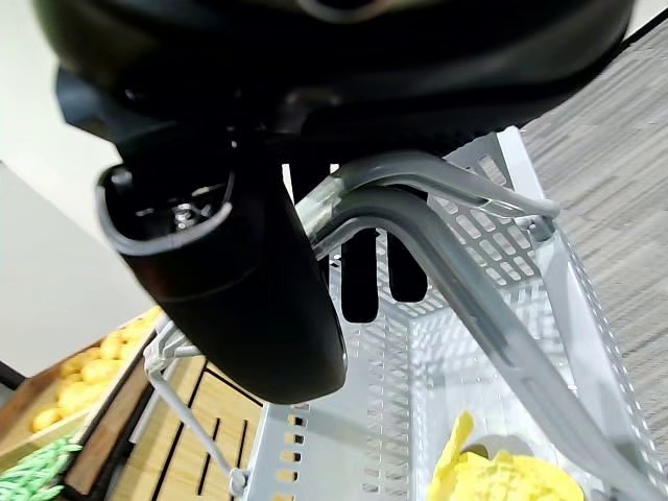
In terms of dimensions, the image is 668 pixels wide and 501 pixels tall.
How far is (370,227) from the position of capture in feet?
0.271

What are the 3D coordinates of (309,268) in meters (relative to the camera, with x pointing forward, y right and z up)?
(0.061, -0.005, -0.002)

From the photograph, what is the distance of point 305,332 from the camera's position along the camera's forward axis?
0.064 meters

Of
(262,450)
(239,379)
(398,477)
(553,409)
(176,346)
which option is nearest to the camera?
(239,379)

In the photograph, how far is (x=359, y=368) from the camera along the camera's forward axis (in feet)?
1.183

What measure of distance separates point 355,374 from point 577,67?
1.138 ft

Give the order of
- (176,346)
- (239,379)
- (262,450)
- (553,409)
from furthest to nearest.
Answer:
(262,450), (176,346), (553,409), (239,379)

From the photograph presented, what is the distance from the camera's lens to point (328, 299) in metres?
0.069

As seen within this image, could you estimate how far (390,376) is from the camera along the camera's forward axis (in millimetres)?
365

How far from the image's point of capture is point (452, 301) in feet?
0.276

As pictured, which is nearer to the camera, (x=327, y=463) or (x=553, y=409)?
(x=553, y=409)

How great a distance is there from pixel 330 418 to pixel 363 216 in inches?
11.60

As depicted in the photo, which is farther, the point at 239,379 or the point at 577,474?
the point at 577,474

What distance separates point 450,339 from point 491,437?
13.8 cm

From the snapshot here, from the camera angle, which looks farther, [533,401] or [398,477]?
[398,477]

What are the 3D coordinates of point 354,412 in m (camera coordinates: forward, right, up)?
(0.335, 0.023, -0.162)

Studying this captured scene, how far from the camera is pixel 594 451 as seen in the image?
96 millimetres

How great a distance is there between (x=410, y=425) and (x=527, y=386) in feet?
0.985

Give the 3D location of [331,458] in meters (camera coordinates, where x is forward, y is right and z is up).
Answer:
(0.297, -0.001, -0.187)

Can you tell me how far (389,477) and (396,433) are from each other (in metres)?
0.041

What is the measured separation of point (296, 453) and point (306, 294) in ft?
0.902

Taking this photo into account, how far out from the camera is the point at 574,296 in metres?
0.159

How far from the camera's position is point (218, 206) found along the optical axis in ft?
0.175
